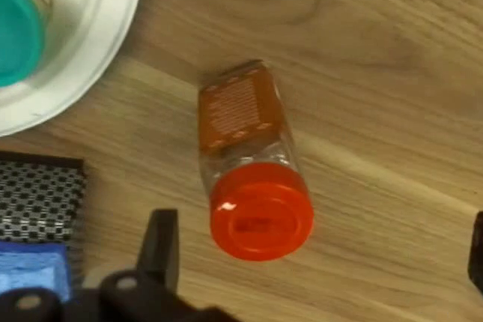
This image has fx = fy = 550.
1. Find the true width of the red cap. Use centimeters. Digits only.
4.1
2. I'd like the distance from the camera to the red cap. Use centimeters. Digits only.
22.3
